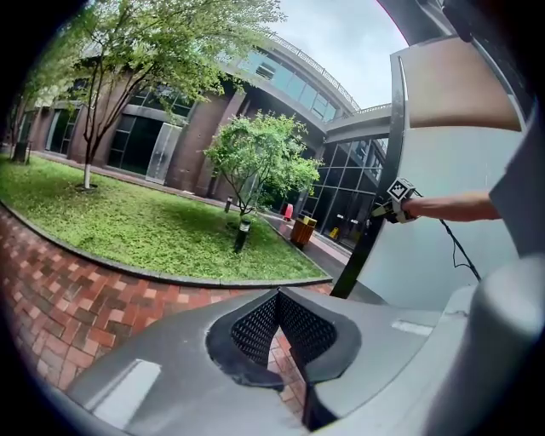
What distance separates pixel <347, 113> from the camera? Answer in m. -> 4.87
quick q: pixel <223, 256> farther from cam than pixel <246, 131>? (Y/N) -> N
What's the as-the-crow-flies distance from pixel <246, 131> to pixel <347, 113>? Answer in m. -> 6.19
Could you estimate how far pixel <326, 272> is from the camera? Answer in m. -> 2.26
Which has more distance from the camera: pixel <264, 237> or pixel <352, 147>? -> pixel <352, 147>
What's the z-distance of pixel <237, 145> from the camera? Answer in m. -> 2.23
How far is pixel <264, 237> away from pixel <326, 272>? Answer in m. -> 1.59
